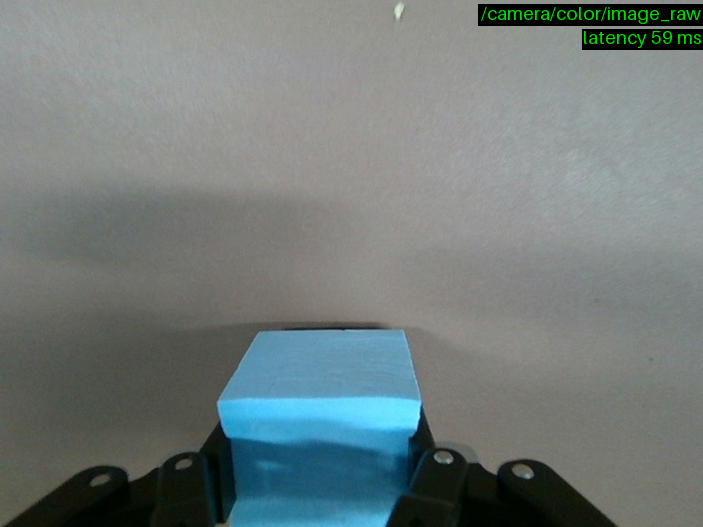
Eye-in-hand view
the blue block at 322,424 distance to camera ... 125 millimetres.
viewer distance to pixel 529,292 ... 189 millimetres.
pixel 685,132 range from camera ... 177 millimetres.
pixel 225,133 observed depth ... 179 millimetres.
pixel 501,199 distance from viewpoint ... 182 millimetres.
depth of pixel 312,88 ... 175 millimetres.
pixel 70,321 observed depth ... 195 millimetres.
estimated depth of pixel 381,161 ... 180 millimetres.
